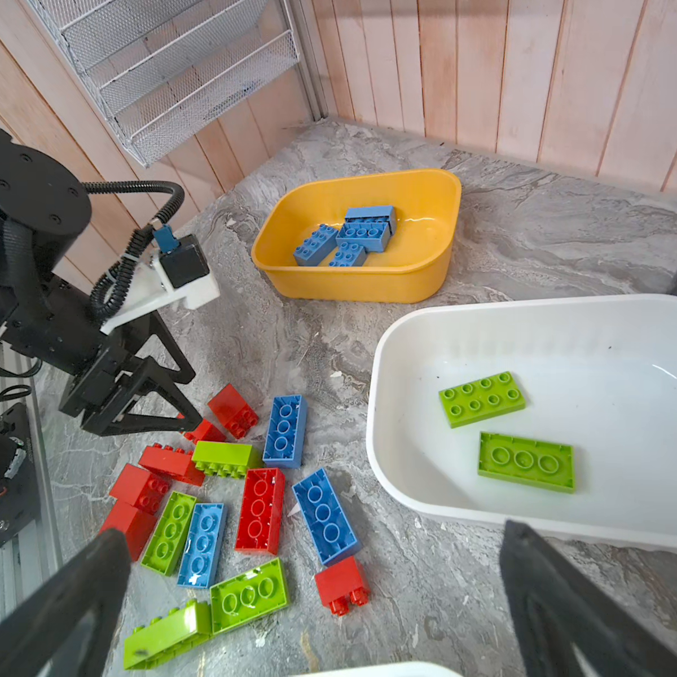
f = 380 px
I'm trying to figure out which is farther from the gripper's fingertips, the white container at pixel [652, 384] or the on-edge blue brick at pixel [321, 509]. Which is it? -> The white container.
Given the location of the yellow tub at pixel [400, 276], what camera-frame translation (left/right, up/down, forward/back) would bring the white container at pixel [652, 384] to it? No need to be exact. -> Left 18 cm, then up 9 cm, then forward 9 cm.
